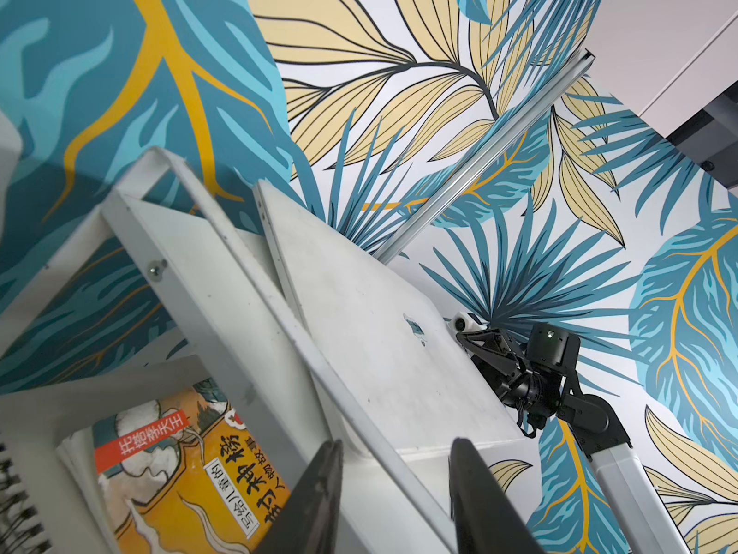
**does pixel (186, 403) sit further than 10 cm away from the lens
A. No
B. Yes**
B. Yes

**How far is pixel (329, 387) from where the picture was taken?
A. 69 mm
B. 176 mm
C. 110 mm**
C. 110 mm

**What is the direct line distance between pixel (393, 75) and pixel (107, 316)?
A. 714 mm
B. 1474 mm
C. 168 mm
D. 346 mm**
D. 346 mm

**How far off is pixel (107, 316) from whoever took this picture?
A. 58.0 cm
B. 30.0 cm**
B. 30.0 cm

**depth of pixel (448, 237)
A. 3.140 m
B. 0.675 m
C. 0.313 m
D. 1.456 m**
B. 0.675 m

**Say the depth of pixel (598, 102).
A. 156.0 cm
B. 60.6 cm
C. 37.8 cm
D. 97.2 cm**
B. 60.6 cm

